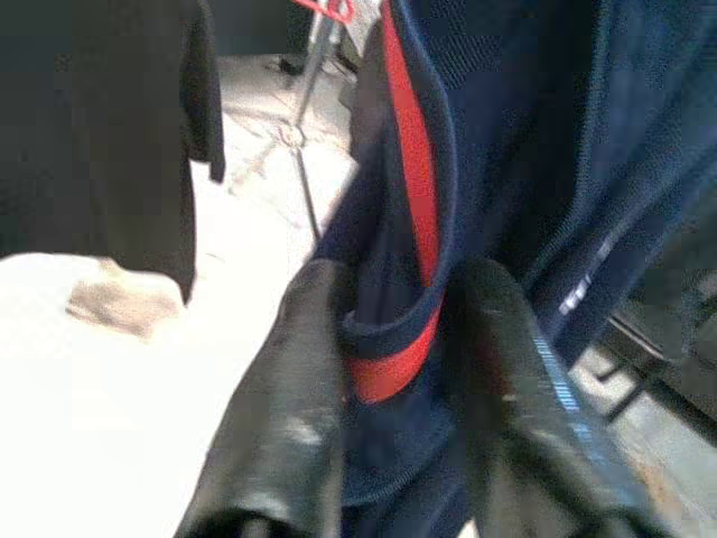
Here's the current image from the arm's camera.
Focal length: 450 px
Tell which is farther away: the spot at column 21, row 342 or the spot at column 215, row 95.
Between the spot at column 21, row 342 and the spot at column 215, row 95, the one lying at greater depth is the spot at column 21, row 342.
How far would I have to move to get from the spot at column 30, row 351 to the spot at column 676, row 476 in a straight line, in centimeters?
The spot at column 30, row 351 and the spot at column 676, row 476 sit about 140.6 cm from each other.
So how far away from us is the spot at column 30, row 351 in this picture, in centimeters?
Along the camera's viewing axis, the spot at column 30, row 351 is 79.0 cm out.
